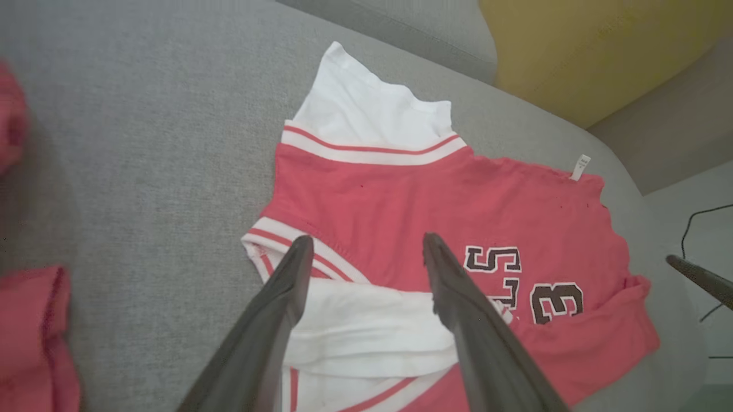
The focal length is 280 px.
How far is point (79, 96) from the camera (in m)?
0.15
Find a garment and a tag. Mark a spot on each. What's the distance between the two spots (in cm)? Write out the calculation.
Garment: pixel (382, 179), depth ~ 21.1 cm
Tag: pixel (584, 161), depth ~ 34.3 cm
Offset across the image ~ 26.4 cm
Depth offset = 34.3 - 21.1 = 13.2 cm
Distance = sqrt(offset across the image**2 + depth offset**2) = sqrt(26.4**2 + 13.2**2) = 29.5 cm
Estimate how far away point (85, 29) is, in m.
0.17
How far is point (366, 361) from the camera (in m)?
0.15
